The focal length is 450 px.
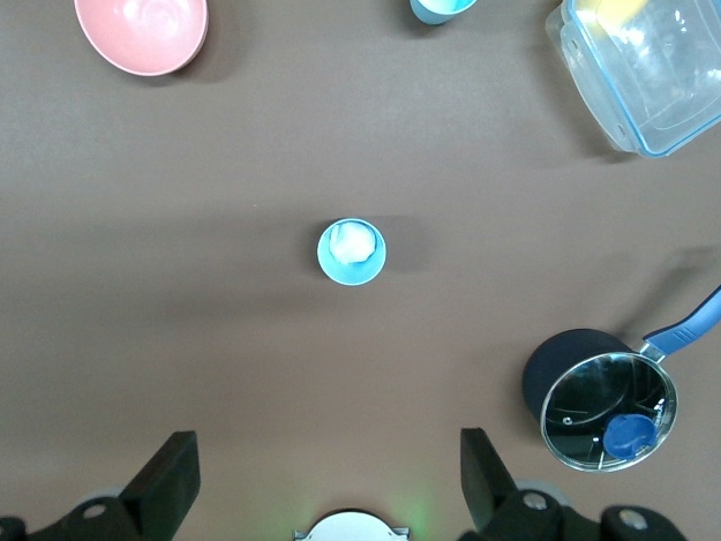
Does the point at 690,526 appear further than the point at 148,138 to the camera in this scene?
Yes

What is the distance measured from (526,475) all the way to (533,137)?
0.497 metres

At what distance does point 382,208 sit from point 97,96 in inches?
14.44

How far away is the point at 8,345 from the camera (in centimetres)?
61.1

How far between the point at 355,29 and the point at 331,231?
0.766 feet

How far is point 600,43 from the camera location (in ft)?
1.542

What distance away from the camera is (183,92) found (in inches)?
20.80

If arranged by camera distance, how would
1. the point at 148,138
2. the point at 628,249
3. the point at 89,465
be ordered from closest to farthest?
the point at 148,138
the point at 628,249
the point at 89,465

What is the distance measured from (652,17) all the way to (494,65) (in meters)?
0.161

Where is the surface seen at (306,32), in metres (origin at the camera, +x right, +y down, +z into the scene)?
(-0.062, -0.273, 0.512)

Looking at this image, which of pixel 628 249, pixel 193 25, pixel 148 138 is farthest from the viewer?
pixel 628 249

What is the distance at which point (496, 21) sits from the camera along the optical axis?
0.510 meters

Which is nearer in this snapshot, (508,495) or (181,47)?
(508,495)

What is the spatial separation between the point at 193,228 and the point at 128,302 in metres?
0.140

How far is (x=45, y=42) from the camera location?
51.3 cm

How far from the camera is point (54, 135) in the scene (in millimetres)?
539

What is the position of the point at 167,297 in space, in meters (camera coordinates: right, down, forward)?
(-0.258, 0.036, 0.596)

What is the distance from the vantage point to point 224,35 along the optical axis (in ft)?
1.680

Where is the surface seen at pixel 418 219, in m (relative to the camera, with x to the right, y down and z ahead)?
(0.074, -0.065, 0.571)

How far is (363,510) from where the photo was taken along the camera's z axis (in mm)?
692

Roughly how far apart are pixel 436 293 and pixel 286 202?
0.229m

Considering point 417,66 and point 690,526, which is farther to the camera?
point 690,526

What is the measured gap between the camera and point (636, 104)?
49.0 centimetres
